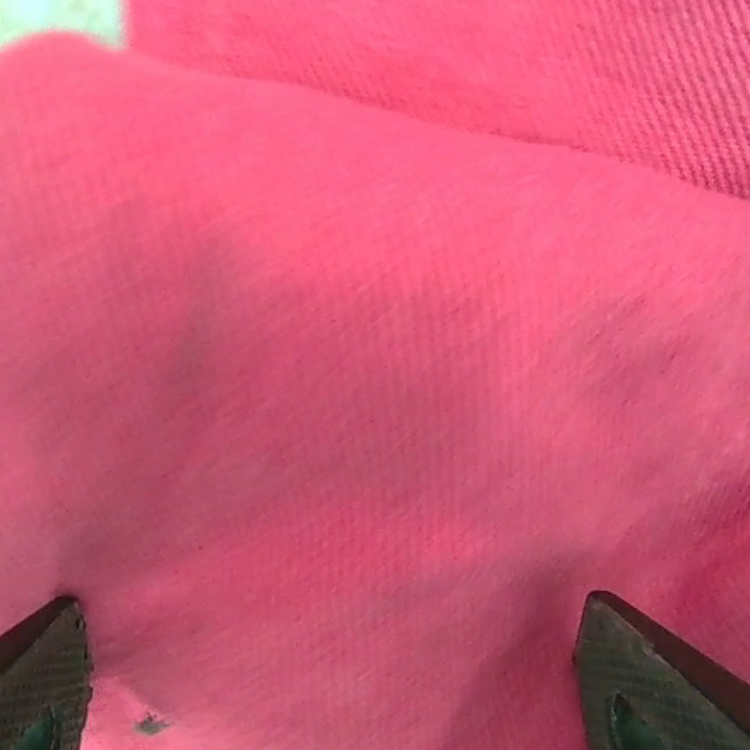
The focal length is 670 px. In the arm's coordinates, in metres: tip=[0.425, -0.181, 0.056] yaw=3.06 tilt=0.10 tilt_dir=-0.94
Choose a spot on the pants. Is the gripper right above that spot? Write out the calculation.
Pants: pixel (338, 411)
Spot straight below the gripper: (332, 610)
Gap right in the image ≈ 0.001 m
Gap up in the image ≈ 0.029 m
Image right, in the arm's axes = (cos(yaw), sin(yaw)) = (cos(3.06), sin(3.06)) = (-0.997, 0.082)
Image up, in the arm's axes = (-sin(yaw), cos(yaw)) = (-0.082, -0.997)
Move = gap right · image right + gap up · image up = 0.001 · (-0.997, 0.082) + 0.029 · (-0.082, -0.997) = (-0.003, -0.029) m
New position = tip + move = (0.425, -0.181) + (-0.003, -0.029) = (0.422, -0.210) m
Length of the move = √((-0.003)² + (-0.029)²) = 0.029 m
Lined up (within 0.02 m)? 0.029 ≥ 0.02, so no
